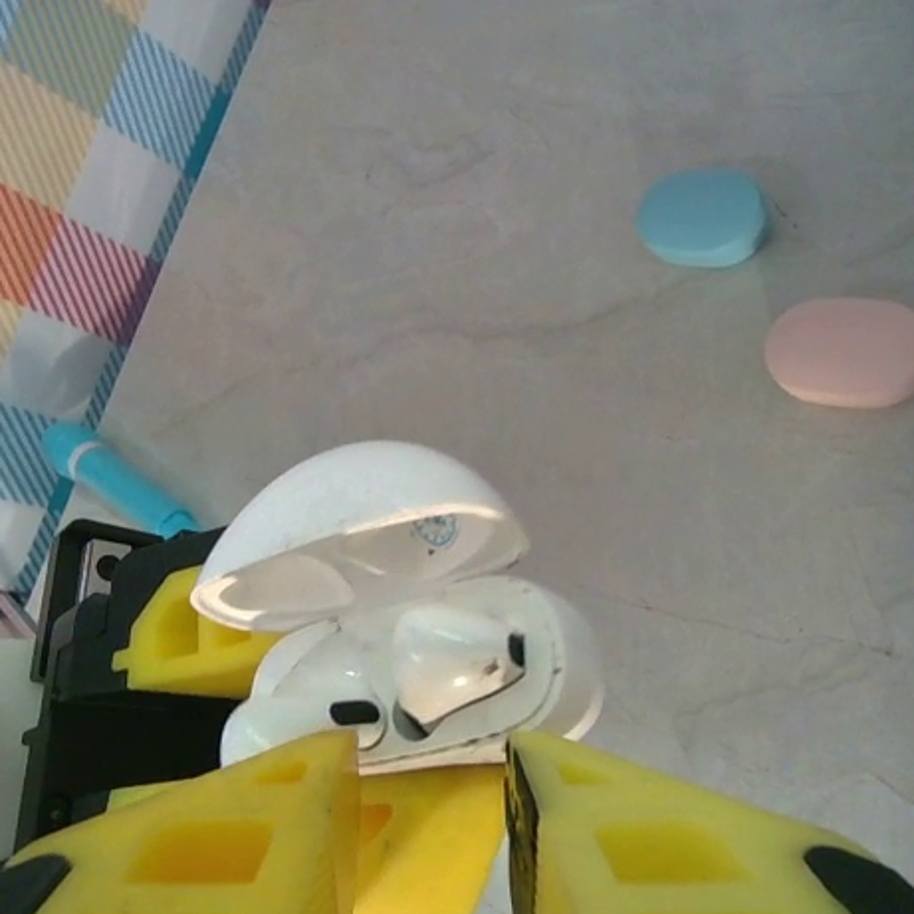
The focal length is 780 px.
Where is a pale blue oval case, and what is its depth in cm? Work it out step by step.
Pixel: (702, 215)
Edge pixels: (637, 218), (770, 218)
Size in pixels = 770 - 637 = 133 px
Actual size ≈ 6.0 cm
Depth = focal length · actual size / size in pixels = 780 · 6.0 / 133 = 35.2 cm
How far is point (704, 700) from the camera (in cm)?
33.2
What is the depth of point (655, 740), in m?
0.340
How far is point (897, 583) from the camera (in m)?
0.298
